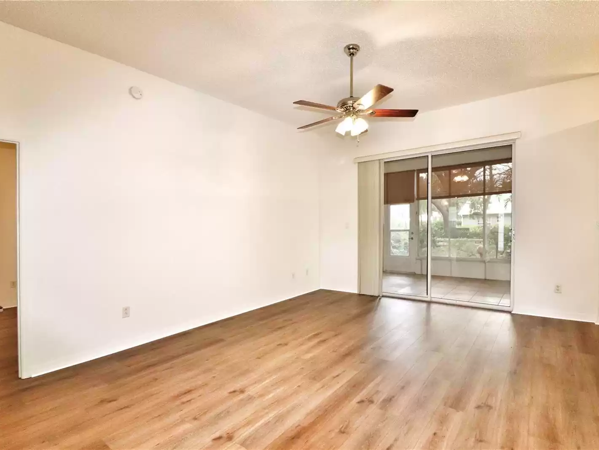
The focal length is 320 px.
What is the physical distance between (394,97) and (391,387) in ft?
11.8

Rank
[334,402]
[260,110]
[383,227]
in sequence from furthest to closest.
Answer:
[383,227] > [260,110] > [334,402]

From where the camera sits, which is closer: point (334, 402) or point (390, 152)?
point (334, 402)

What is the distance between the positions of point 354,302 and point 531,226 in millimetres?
2735

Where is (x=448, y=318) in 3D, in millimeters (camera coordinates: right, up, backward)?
(2027, -1268, -4381)

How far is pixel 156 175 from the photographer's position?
12.0 feet

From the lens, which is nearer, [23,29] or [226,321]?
[23,29]

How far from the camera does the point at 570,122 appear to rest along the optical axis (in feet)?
13.6

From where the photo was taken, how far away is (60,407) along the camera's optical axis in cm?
228

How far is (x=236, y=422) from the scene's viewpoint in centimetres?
211

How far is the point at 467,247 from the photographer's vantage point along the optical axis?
5094mm

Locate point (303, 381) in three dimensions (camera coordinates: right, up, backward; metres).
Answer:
(0.03, -1.30, -2.65)

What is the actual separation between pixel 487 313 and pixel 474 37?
11.6ft

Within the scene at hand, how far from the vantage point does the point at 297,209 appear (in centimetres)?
578

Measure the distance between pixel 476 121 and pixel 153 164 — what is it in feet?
14.7

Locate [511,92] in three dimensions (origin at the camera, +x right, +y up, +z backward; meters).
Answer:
(2.92, 1.81, -4.42)

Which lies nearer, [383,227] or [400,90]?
[400,90]

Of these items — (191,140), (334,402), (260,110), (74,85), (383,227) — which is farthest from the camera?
(383,227)

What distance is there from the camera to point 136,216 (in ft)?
11.4

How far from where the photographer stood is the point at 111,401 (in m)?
2.36

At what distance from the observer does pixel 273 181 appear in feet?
17.3

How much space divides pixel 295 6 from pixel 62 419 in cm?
343

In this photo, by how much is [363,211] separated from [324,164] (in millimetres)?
1265
